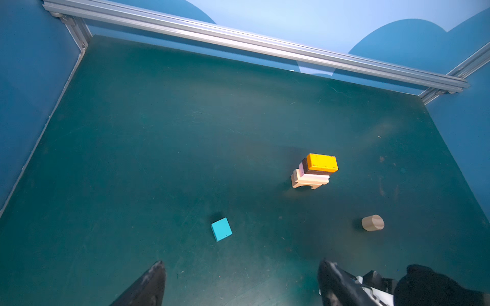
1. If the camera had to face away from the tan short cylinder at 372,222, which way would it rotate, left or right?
left
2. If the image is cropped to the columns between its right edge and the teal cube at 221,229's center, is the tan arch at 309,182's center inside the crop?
yes
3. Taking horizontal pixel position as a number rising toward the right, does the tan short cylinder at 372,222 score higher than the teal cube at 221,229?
yes
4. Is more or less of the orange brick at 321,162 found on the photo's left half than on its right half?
less
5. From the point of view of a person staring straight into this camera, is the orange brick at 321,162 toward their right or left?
left
